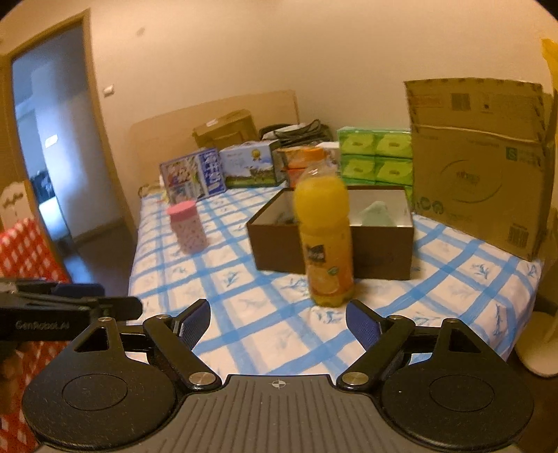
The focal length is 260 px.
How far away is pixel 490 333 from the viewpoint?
305 mm

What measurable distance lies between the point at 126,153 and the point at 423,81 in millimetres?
1915

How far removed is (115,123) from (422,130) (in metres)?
1.949

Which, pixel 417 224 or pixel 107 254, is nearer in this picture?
pixel 417 224

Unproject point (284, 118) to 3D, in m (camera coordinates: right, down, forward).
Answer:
(0.050, -1.029, 2.036)

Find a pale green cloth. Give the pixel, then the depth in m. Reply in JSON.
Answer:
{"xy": [377, 214], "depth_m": 0.571}

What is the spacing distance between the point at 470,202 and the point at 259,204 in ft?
2.430

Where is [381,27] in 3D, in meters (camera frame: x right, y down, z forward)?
(0.554, -1.150, 0.969)

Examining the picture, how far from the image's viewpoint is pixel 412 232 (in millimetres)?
424

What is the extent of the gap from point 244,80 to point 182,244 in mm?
1703

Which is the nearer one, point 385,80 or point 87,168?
point 385,80

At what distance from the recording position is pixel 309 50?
157.2 centimetres

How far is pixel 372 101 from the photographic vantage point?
1315 millimetres

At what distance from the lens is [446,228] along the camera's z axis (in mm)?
593

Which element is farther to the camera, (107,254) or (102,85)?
(107,254)

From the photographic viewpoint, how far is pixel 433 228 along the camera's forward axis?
619 millimetres

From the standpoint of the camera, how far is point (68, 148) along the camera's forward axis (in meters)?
2.146

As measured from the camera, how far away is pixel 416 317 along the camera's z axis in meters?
0.380
